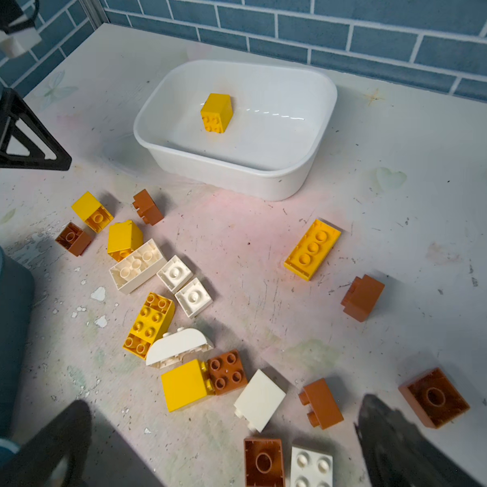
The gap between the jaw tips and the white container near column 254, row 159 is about 34.4 centimeters.
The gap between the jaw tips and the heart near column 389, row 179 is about 34.5 centimeters.
